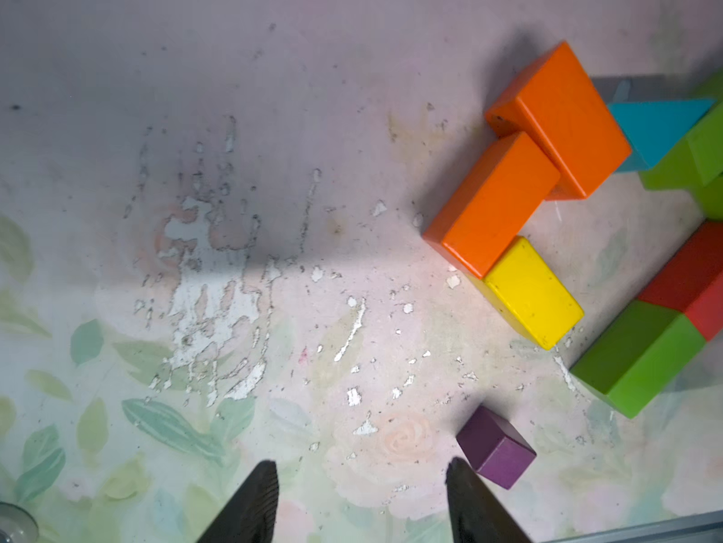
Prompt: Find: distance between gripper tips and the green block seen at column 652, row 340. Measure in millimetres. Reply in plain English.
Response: That's about 188 millimetres.

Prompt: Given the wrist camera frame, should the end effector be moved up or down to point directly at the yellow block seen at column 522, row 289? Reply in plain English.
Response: Up from the camera's view.

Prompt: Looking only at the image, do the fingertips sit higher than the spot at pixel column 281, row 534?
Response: Yes.

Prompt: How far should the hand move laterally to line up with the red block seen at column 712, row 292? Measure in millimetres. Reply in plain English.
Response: 195 millimetres right, approximately.

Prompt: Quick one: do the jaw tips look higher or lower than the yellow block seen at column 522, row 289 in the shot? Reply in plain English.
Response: The jaw tips are lower in the shot.

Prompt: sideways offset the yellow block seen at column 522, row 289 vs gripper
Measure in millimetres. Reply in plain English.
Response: Just about 81 millimetres right.

